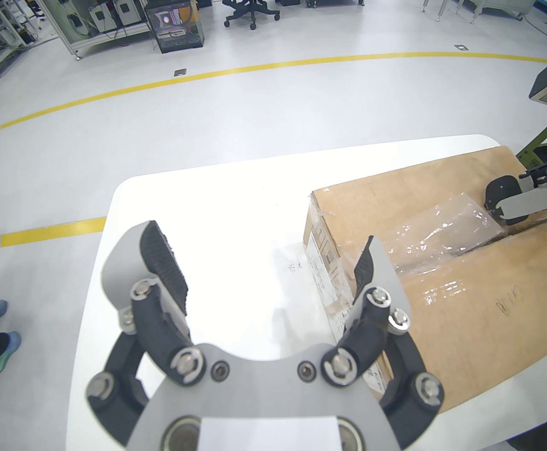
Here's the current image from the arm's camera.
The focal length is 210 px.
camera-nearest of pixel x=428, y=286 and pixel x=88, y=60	pixel x=428, y=286
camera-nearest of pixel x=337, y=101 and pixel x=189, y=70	pixel x=337, y=101
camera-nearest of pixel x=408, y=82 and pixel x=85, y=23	pixel x=408, y=82
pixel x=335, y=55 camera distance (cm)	187
